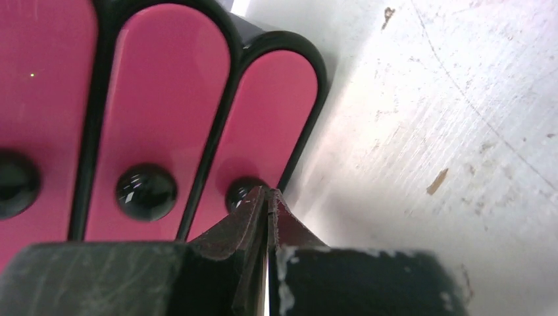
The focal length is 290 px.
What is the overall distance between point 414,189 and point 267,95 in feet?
0.296

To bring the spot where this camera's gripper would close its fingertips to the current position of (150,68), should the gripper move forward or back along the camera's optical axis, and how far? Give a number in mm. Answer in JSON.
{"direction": "back", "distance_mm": 21}

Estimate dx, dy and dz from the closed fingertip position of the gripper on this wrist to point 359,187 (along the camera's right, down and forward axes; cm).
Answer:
(4.8, -0.3, 0.0)

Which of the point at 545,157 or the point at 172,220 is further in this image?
the point at 172,220

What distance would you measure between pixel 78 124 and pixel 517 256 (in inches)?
6.96

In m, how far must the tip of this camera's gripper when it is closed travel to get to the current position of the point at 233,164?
0.037

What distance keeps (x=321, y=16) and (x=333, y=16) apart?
0.047 feet

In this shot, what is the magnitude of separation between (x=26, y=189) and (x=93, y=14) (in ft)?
0.249

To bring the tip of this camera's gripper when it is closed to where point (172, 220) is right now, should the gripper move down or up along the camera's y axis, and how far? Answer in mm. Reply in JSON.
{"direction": "down", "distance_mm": 19}

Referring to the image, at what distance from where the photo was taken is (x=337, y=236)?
0.158 meters

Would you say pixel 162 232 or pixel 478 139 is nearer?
pixel 478 139

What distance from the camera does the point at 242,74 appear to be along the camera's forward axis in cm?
15.0

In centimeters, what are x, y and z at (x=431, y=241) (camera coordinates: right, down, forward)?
(6.3, 3.2, 11.5)

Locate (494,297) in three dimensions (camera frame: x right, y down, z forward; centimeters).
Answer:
(7.3, 4.6, 9.4)

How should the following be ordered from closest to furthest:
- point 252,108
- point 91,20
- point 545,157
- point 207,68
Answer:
point 545,157 < point 91,20 < point 207,68 < point 252,108

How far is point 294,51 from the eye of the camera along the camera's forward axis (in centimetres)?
15.6

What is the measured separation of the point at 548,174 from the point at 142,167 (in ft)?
0.531

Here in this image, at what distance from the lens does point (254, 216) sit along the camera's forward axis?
0.102 metres

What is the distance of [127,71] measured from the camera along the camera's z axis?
4.92 inches

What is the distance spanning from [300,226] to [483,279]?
67 millimetres

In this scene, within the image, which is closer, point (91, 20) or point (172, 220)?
point (91, 20)

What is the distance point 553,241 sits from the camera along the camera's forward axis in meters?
0.085

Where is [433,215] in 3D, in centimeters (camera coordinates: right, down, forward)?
(6.4, 2.2, 11.5)

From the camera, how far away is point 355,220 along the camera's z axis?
149 mm

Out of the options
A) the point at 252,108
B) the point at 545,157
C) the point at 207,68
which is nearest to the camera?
the point at 545,157

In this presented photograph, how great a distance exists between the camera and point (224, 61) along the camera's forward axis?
0.141 m

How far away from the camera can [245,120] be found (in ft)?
0.535
